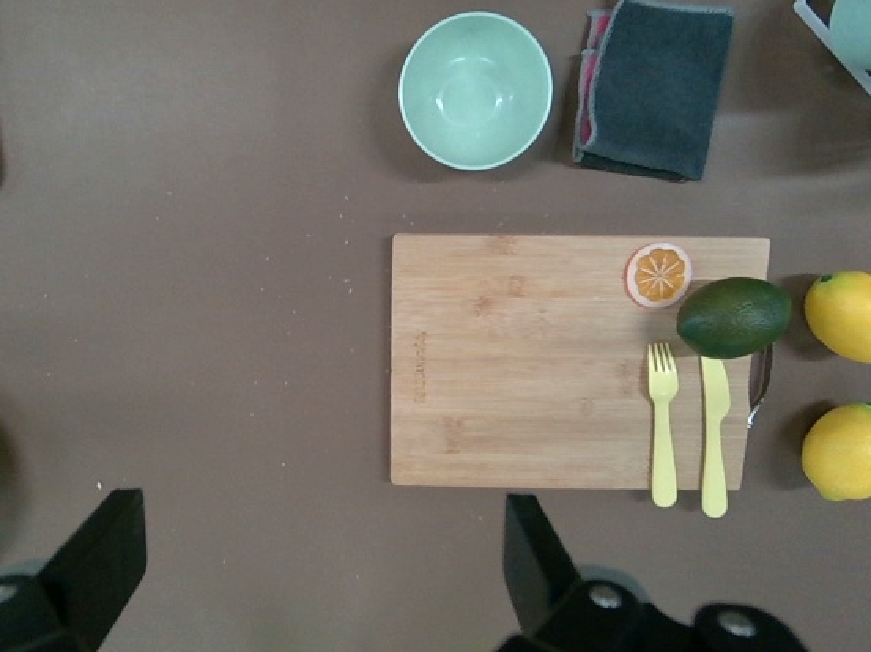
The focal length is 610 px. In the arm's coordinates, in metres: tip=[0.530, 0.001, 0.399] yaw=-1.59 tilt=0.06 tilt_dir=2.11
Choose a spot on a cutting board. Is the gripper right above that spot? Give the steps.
Cutting board: pixel (518, 331)
Going straight down, the gripper lands at: (377, 286)
Error right in the image ≈ 0.127 m
Error up in the image ≈ -0.039 m
Image right, in the arm's axes = (cos(yaw), sin(yaw)) = (cos(-1.59), sin(-1.59)) = (-0.019, -1.000)
Image up, in the arm's axes = (-sin(yaw), cos(yaw)) = (1.000, -0.019)
Move = error right * image right + error up * image up = 0.127 * (-0.019, -1.000) + (-0.039) * (1.000, -0.019) = (-0.041, -0.126) m
New position = tip + move = (0.530, 0.001) + (-0.041, -0.126) = (0.489, -0.125) m
Length of the move = sqrt((-0.041)^2 + (-0.126)^2) = 0.133 m
Lined up (within 0.02 m)? 0.133 >= 0.02, so no
